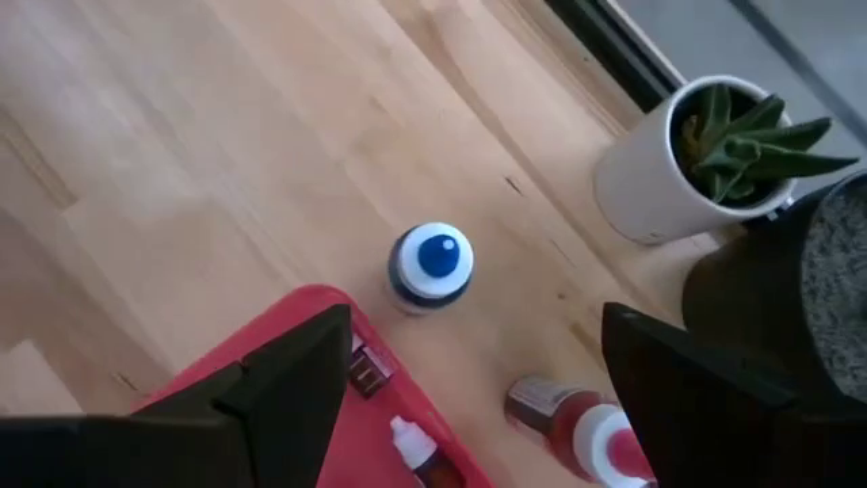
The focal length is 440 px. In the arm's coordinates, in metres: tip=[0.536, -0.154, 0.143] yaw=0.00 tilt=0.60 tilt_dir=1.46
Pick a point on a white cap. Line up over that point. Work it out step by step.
White cap: pixel (413, 442)
Going straight down, the gripper lands at: (441, 338)
Offset right in the image ≈ -0.015 m
Offset up in the image ≈ -0.052 m
Image right, in the arm's axes = (cos(yaw), sin(yaw)) = (cos(0.00), sin(0.00)) = (1.000, 0.000)
Image up, in the arm's axes = (-sin(yaw), cos(yaw)) = (0.000, 1.000)
Move = offset right * image right + offset up * image up = -0.015 * (1.000, 0.000) + (-0.052) * (0.000, 1.000) = (-0.015, -0.052) m
Target = tip + move = (0.536, -0.154) + (-0.015, -0.052) = (0.521, -0.206) m
Distance to move = sqrt((-0.015)^2 + (-0.052)^2) = 0.054 m
Lined up already (within 0.02 m)? 0.054 >= 0.02, so no
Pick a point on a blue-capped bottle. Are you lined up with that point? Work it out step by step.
Blue-capped bottle: pixel (431, 251)
Going straight down, the gripper lands at: (441, 338)
Offset right in the image ≈ -0.011 m
Offset up in the image ≈ 0.026 m
Image right, in the arm's axes = (cos(yaw), sin(yaw)) = (cos(0.00), sin(0.00)) = (1.000, 0.000)
Image up, in the arm's axes = (-sin(yaw), cos(yaw)) = (0.000, 1.000)
Move = offset right * image right + offset up * image up = -0.011 * (1.000, 0.000) + 0.026 * (0.000, 1.000) = (-0.011, 0.026) m
Target = tip + move = (0.536, -0.154) + (-0.011, 0.026) = (0.525, -0.128) m
Distance to move = sqrt((-0.011)^2 + 0.026^2) = 0.028 m
Lined up (within 0.02 m)? 0.028 >= 0.02, so no
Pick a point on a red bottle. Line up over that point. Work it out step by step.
Red bottle: pixel (579, 420)
Going straight down, the gripper lands at: (441, 338)
Offset right in the image ≈ 0.048 m
Offset up in the image ≈ -0.034 m
Image right, in the arm's axes = (cos(yaw), sin(yaw)) = (cos(0.00), sin(0.00)) = (1.000, 0.000)
Image up, in the arm's axes = (-sin(yaw), cos(yaw)) = (0.000, 1.000)
Move = offset right * image right + offset up * image up = 0.048 * (1.000, 0.000) + (-0.034) * (0.000, 1.000) = (0.048, -0.034) m
Target = tip + move = (0.536, -0.154) + (0.048, -0.034) = (0.584, -0.188) m
Distance to move = sqrt(0.048^2 + (-0.034)^2) = 0.059 m
Lined up already (within 0.02 m)? 0.059 >= 0.02, so no
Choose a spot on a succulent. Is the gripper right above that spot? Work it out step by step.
Succulent: pixel (741, 153)
Going straight down, the gripper lands at: (441, 338)
Offset right in the image ≈ 0.129 m
Offset up in the image ≈ 0.079 m
Image right, in the arm's axes = (cos(yaw), sin(yaw)) = (cos(0.00), sin(0.00)) = (1.000, 0.000)
Image up, in the arm's axes = (-sin(yaw), cos(yaw)) = (0.000, 1.000)
Move = offset right * image right + offset up * image up = 0.129 * (1.000, 0.000) + 0.079 * (0.000, 1.000) = (0.129, 0.079) m
Target = tip + move = (0.536, -0.154) + (0.129, 0.079) = (0.665, -0.075) m
Distance to move = sqrt(0.129^2 + 0.079^2) = 0.151 m
Lined up (within 0.02 m)? 0.151 >= 0.02, so no
